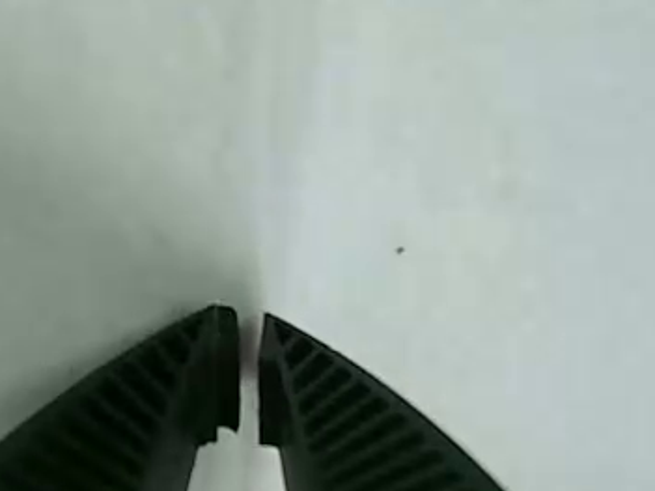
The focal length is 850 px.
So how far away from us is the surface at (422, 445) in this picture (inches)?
3.9 inches
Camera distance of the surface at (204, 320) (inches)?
4.7 inches
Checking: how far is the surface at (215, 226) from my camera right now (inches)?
4.8 inches
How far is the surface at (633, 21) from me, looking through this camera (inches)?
5.3 inches
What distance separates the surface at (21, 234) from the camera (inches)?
4.5 inches
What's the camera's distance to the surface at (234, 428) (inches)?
4.8 inches
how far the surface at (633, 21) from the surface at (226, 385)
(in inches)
3.3 inches
